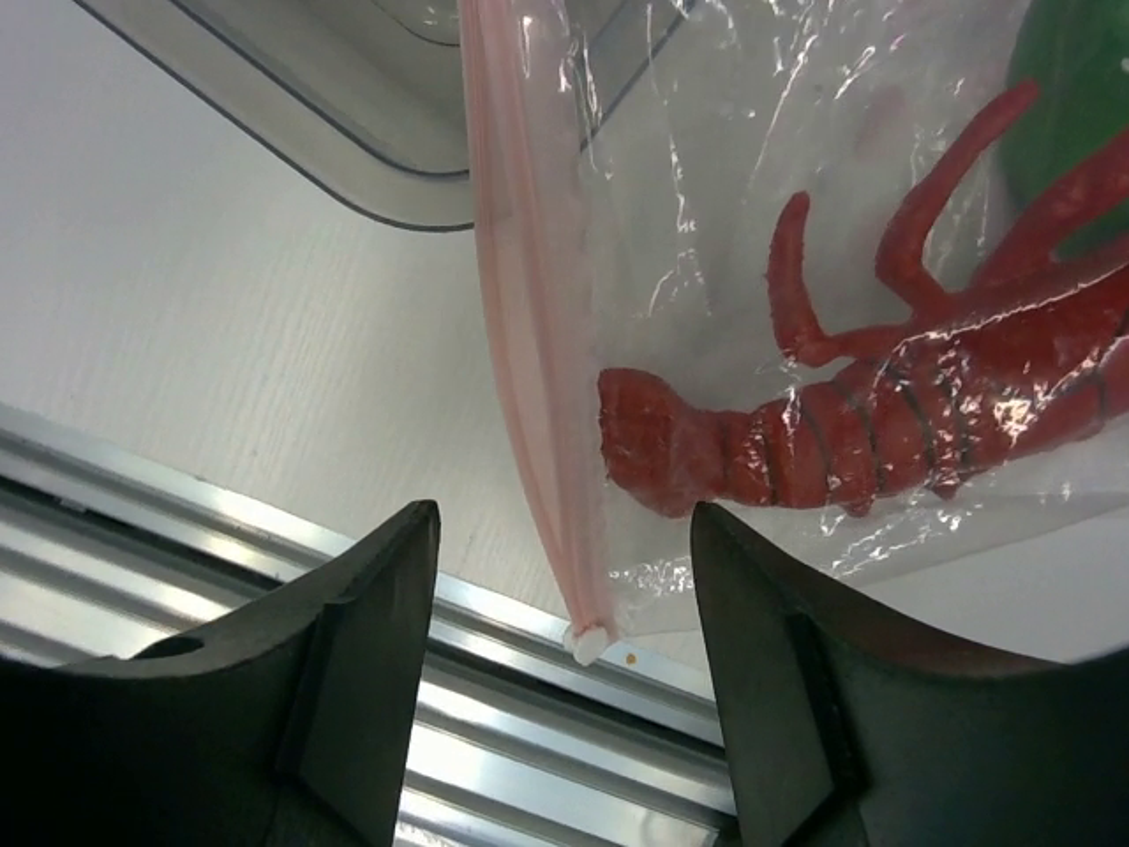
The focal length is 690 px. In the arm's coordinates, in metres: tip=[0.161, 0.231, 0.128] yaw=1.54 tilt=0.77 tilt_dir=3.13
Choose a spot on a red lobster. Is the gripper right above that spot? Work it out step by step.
Red lobster: pixel (1006, 369)
Spot straight below the gripper: (573, 450)
Gap right in the image ≈ 0.115 m
Gap up in the image ≈ 0.031 m
Image right, in the arm's axes = (cos(yaw), sin(yaw)) = (cos(1.54), sin(1.54)) = (0.031, 1.000)
Image up, in the arm's axes = (-sin(yaw), cos(yaw)) = (-1.000, 0.031)
Move = gap right · image right + gap up · image up = 0.115 · (0.031, 1.000) + 0.031 · (-1.000, 0.031) = (-0.027, 0.116) m
New position = tip + move = (0.161, 0.231) + (-0.027, 0.116) = (0.134, 0.347) m
Distance to move = √((-0.027)² + 0.116²) = 0.119 m
Lined up (within 0.02 m)? 0.119 ≥ 0.02, so no
